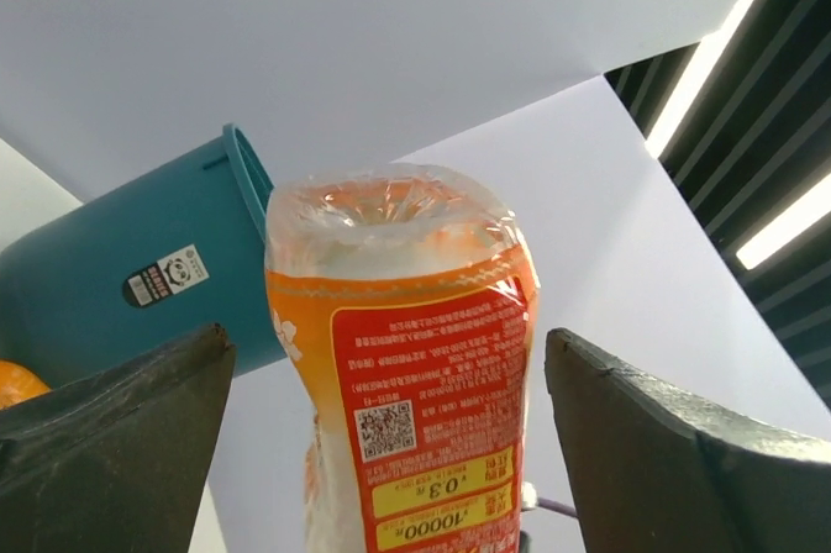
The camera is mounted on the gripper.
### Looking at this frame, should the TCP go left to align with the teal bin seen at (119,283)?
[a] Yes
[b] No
[a]

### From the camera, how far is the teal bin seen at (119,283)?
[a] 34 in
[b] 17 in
[b]

